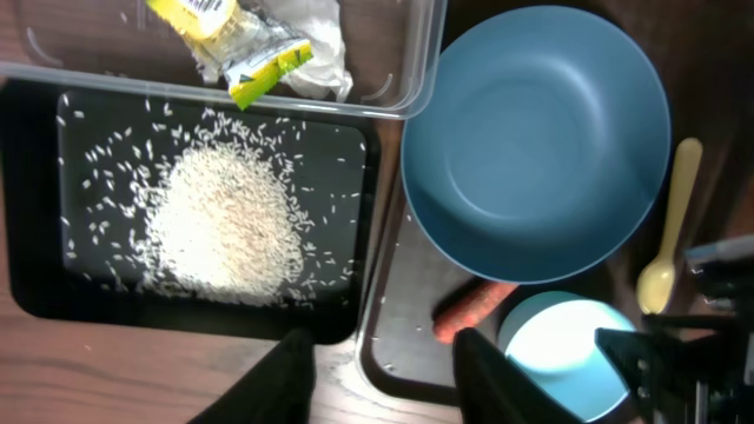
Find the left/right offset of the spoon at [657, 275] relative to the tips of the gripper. 25.3 cm to the right
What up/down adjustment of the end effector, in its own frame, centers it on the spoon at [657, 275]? 13.0 cm down
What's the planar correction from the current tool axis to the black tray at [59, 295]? 27.1 cm to the left and 13.2 cm down
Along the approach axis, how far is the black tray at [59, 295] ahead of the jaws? 18.6 cm
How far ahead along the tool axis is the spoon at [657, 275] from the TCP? 21.4 cm
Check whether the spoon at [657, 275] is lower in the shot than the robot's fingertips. no
